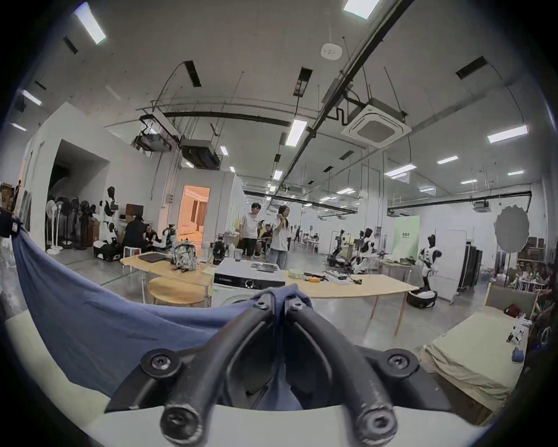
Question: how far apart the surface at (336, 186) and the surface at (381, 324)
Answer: Approximately 7.03 meters.

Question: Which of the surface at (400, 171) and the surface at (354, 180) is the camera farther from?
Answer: The surface at (354, 180).

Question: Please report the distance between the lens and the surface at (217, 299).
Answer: Approximately 1.19 meters.

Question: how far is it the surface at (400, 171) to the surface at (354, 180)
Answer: Approximately 3.11 meters.

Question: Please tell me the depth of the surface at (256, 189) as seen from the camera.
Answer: Approximately 8.42 meters.

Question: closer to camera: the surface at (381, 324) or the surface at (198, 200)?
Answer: The surface at (381, 324).

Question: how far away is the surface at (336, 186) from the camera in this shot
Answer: Approximately 7.94 meters.

